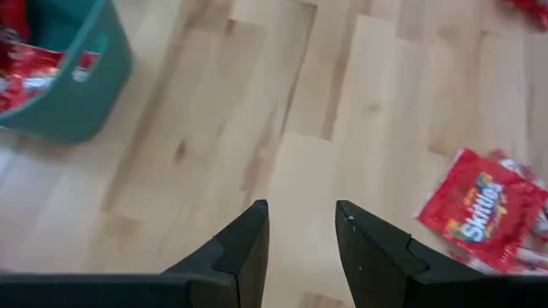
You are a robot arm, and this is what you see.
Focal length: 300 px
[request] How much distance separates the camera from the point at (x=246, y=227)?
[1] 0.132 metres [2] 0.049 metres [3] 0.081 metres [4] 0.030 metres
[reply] [3] 0.081 metres
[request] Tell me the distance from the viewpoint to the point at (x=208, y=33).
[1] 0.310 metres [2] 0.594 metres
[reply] [1] 0.310 metres
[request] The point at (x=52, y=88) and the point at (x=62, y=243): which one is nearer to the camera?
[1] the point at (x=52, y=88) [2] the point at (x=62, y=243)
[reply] [1] the point at (x=52, y=88)
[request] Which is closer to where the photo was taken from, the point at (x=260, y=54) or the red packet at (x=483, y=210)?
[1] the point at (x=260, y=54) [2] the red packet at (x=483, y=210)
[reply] [2] the red packet at (x=483, y=210)
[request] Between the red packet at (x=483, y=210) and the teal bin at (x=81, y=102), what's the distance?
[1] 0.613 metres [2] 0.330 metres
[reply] [2] 0.330 metres
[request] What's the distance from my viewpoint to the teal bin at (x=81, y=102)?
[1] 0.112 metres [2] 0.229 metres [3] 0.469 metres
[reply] [2] 0.229 metres
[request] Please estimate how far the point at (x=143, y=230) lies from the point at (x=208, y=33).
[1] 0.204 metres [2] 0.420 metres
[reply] [1] 0.204 metres
